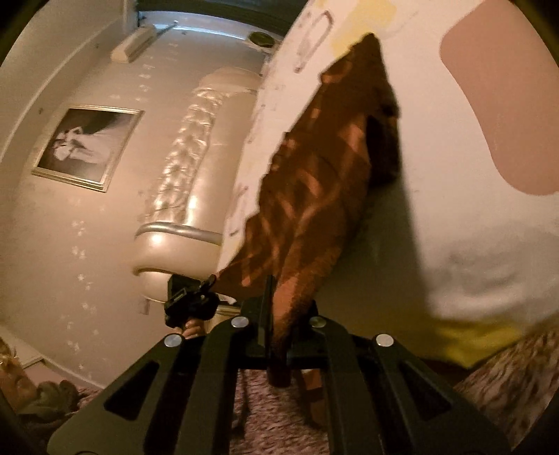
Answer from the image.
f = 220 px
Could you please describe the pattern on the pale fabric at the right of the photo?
It has large, rounded coloured shapes on a pale background.

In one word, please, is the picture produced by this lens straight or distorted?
Distorted

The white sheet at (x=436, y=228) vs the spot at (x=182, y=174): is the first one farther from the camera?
No.

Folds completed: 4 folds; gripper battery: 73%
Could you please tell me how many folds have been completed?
4 folds have been completed.

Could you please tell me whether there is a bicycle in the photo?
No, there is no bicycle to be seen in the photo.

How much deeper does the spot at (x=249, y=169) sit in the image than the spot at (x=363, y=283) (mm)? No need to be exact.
782 mm.

